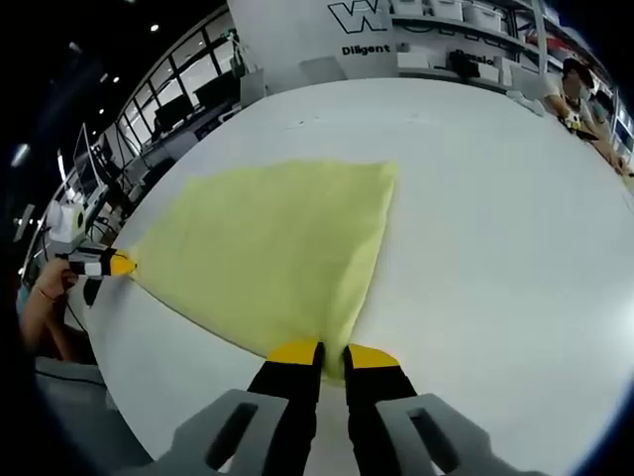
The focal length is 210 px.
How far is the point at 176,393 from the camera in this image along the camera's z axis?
0.437 feet
